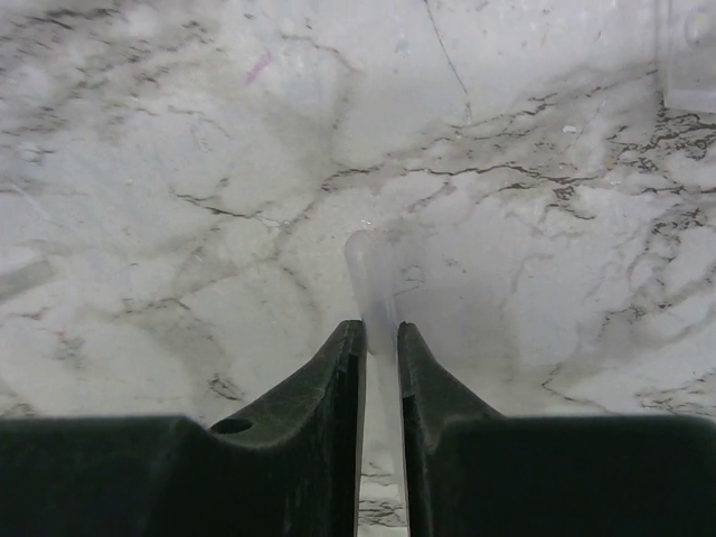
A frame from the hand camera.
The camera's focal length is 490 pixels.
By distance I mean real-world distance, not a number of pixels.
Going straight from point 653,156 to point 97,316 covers 0.192 m.
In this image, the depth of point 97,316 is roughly 0.184 m.
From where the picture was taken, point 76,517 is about 0.032 m away.
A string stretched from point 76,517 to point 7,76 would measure 0.171 m.
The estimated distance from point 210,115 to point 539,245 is 0.107 m.
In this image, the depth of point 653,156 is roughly 0.129 m.
